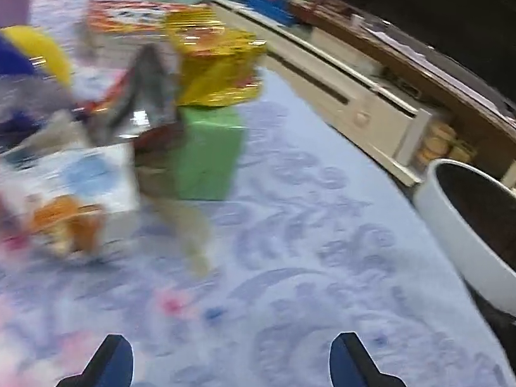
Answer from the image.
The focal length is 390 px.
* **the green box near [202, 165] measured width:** 3.4cm
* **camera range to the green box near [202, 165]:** 21.1cm
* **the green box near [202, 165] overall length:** 5.3cm
